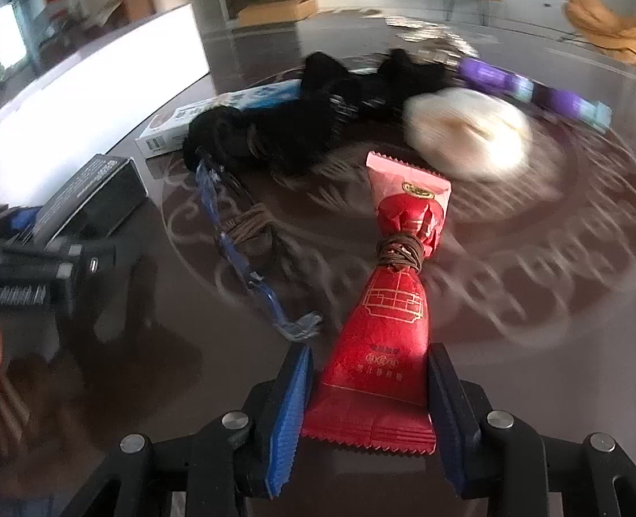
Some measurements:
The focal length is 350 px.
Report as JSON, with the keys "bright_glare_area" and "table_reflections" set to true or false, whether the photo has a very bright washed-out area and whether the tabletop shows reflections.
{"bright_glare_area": true, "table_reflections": true}
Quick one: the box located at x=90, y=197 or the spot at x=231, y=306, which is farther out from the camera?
the box located at x=90, y=197
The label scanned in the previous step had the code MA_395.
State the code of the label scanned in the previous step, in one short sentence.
The scanned label's code was MA_395.
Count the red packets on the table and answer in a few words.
Just one.
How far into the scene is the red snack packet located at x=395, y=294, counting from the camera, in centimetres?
11.5 centimetres
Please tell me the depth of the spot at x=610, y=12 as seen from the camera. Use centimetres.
107.8 centimetres
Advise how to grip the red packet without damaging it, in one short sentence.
Close the jaws gently on its sides so the wrapper and its contents aren't crushed.
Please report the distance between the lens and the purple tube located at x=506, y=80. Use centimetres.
20.5 centimetres
